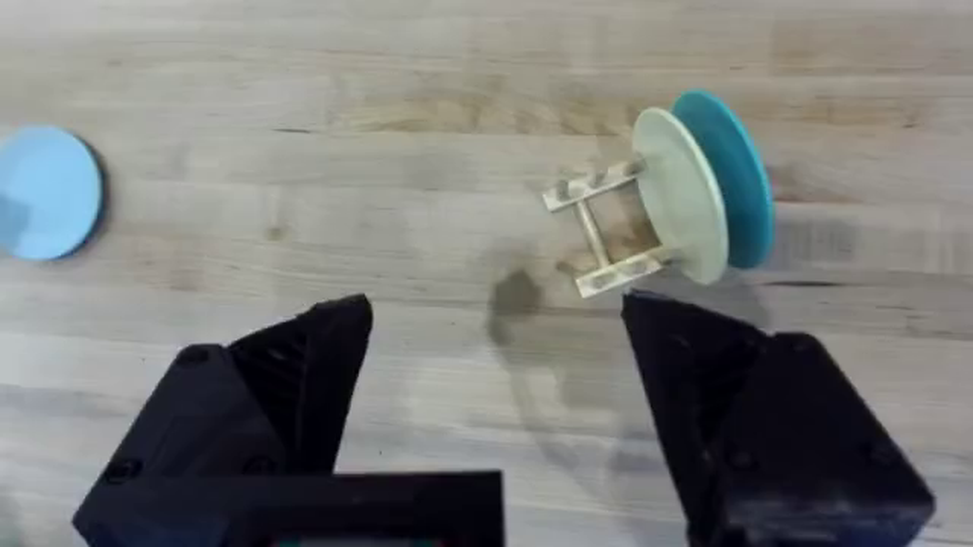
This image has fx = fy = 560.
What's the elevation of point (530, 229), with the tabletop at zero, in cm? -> It's 0.0 cm up.
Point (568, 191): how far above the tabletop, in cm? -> Its height is 1.6 cm.
